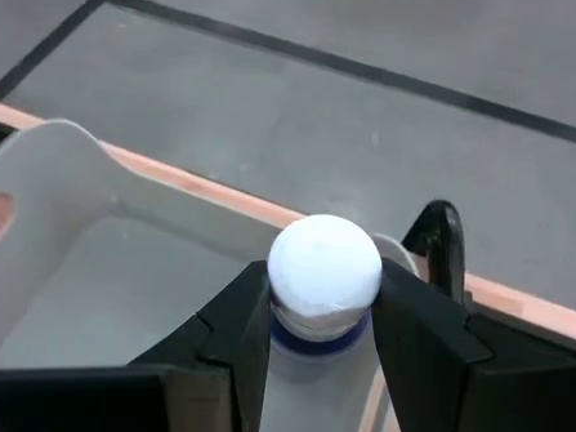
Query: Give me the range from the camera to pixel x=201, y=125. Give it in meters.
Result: I'd say 1.379 m.
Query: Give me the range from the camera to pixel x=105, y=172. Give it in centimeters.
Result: The camera is 22.2 cm from pixel x=105, y=172.
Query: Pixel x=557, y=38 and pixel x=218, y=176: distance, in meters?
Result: I'd say 1.450 m.
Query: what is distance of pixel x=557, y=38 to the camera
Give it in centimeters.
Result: It's about 163.7 cm away.
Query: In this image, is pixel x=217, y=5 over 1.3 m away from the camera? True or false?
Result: True.
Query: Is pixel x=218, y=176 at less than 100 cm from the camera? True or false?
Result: False.
